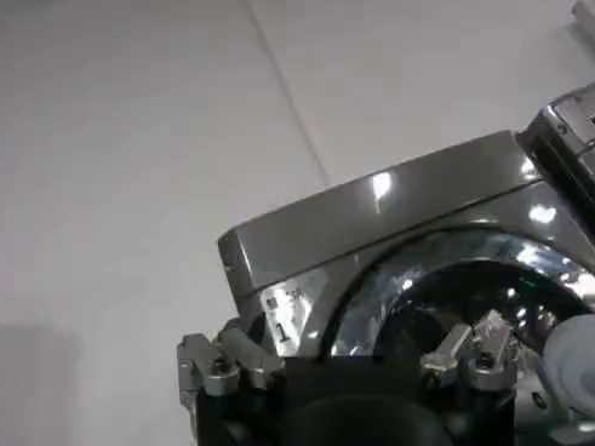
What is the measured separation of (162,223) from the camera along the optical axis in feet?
5.31

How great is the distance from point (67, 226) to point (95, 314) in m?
0.41

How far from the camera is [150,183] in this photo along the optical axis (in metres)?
1.71

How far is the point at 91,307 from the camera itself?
1.48m

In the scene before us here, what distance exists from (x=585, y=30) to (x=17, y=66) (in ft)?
9.53

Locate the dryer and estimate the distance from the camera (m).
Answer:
(384, 217), 0.737 m

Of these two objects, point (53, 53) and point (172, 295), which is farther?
point (53, 53)

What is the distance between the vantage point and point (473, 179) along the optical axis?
0.76 meters

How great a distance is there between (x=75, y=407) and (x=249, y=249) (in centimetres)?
101.4

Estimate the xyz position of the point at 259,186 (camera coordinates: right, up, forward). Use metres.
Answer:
(-0.151, 0.152, 1.672)

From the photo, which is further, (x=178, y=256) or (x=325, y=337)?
(x=178, y=256)

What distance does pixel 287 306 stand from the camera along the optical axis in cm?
67.9

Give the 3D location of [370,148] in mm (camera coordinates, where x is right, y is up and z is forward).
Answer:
(318, 323, 1725)

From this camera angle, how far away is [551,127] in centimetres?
81.6

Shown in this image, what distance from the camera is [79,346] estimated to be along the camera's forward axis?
1.41 m

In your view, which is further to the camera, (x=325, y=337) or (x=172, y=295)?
(x=172, y=295)

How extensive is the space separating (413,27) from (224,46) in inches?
39.00

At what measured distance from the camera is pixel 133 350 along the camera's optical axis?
4.563 ft
